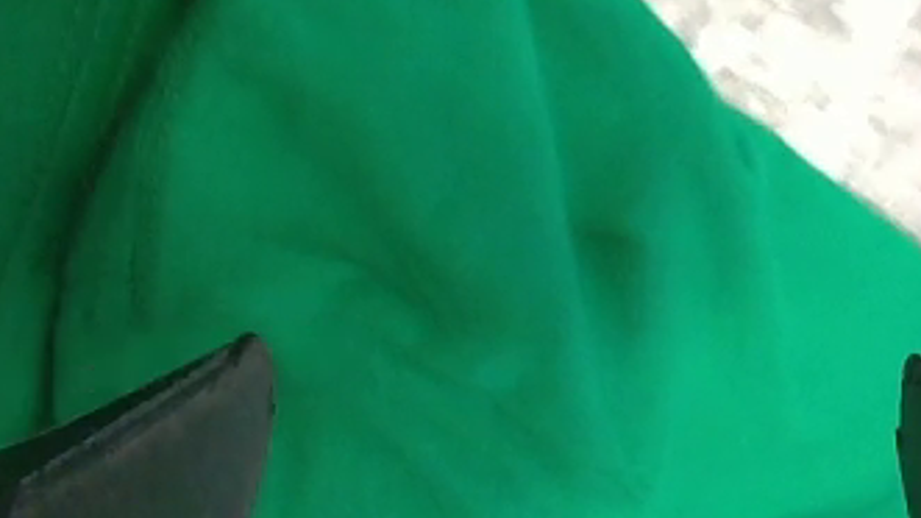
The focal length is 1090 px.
Q: How far ahead of the fingertips is the green t-shirt at column 260, row 57, measured along the gripper's pointing direction?
(A) 7.2cm (B) 3.7cm
A: B
Q: So is the green t-shirt at column 260, row 57 left of the fingers, or right of them?
(A) left (B) right
A: A
